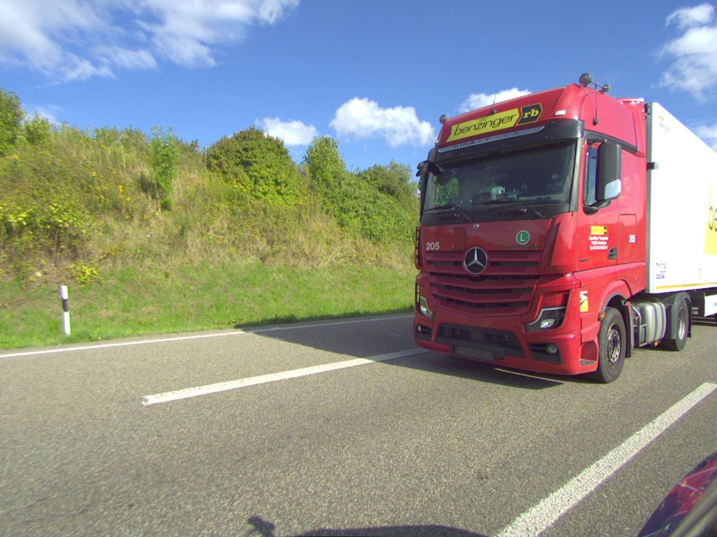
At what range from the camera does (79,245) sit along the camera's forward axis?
1312 centimetres

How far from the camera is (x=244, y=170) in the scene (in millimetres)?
23800

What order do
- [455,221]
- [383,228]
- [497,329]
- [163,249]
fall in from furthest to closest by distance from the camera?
[383,228] → [163,249] → [455,221] → [497,329]

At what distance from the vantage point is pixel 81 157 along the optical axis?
16.9 m

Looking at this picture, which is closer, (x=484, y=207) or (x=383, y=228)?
(x=484, y=207)

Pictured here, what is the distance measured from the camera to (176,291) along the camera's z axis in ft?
44.9

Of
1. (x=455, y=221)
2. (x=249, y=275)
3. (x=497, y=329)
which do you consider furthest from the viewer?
(x=249, y=275)

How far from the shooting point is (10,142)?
1610 centimetres

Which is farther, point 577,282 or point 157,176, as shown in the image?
point 157,176

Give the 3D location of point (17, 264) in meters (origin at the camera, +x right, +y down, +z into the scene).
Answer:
(-9.12, -0.11, 11.42)

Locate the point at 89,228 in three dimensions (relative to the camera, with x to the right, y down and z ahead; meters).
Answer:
(-8.33, -1.20, 13.35)

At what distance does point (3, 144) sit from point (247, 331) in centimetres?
1334

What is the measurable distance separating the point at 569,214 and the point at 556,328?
1.29m

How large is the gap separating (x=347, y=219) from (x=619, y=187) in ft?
59.9

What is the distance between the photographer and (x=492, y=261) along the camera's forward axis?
592 cm

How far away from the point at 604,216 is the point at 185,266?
13.1m

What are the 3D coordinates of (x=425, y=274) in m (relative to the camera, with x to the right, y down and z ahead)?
(1.01, 0.09, 6.85)

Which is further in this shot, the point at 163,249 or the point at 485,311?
the point at 163,249

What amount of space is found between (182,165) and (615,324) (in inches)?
797

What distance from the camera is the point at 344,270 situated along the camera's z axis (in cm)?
1984

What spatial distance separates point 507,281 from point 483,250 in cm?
51

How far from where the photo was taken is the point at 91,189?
1589 cm

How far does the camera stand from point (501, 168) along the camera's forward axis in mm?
7796
